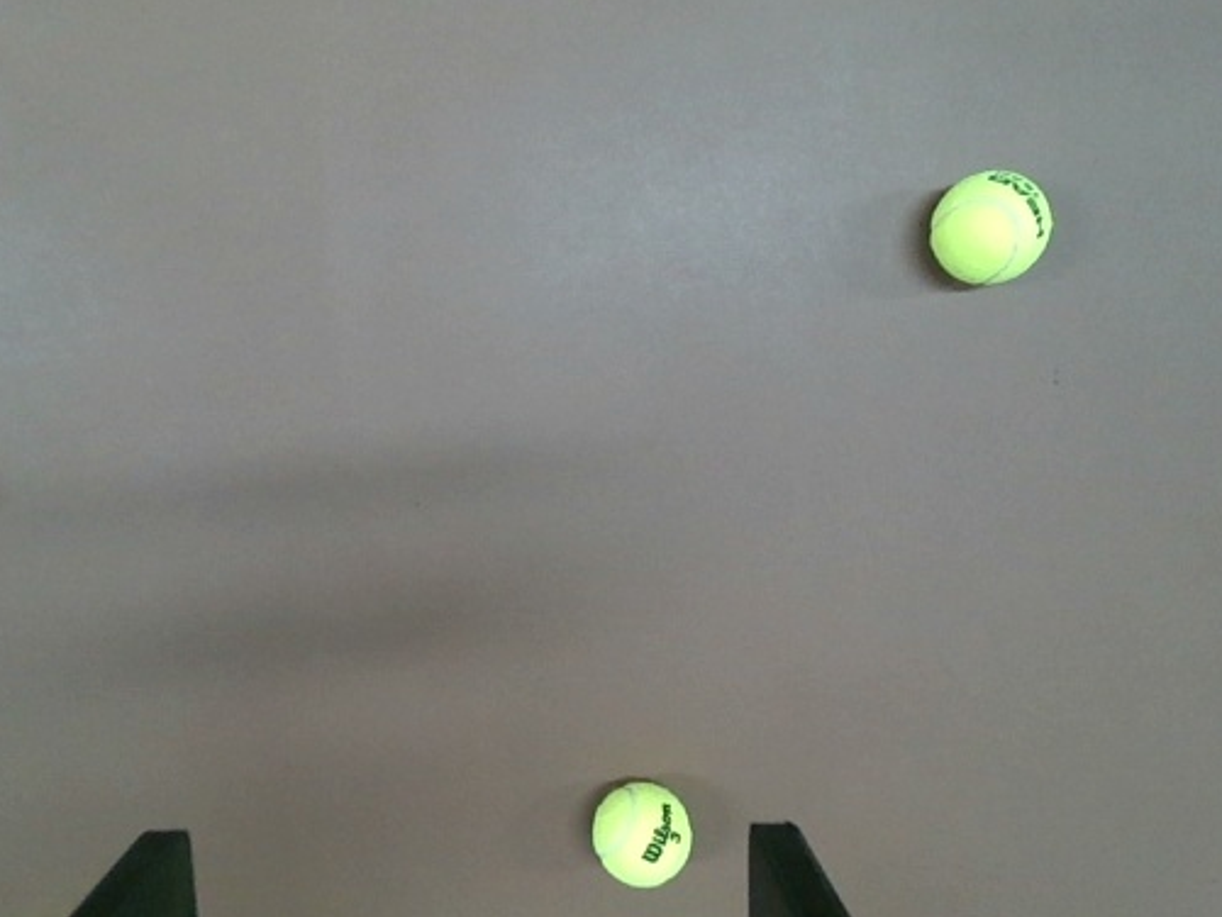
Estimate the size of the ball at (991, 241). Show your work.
True size ≈ 6.5 cm
Endpoints: (991, 171), (991, 284)
Size in pixels = 284 - 171 = 113 px
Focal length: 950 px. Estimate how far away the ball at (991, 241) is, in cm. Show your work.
Distance = focal length × true size / size in pixels = 950 × 6.5 / 113 = 54.6 cm
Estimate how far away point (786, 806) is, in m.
0.68
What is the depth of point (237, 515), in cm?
65.0
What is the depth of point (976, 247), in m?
0.56
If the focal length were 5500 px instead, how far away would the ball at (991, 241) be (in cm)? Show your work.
Distance = focal length × true size / size in pixels = 5500 × 6.5 / 113 = 316.4 cm
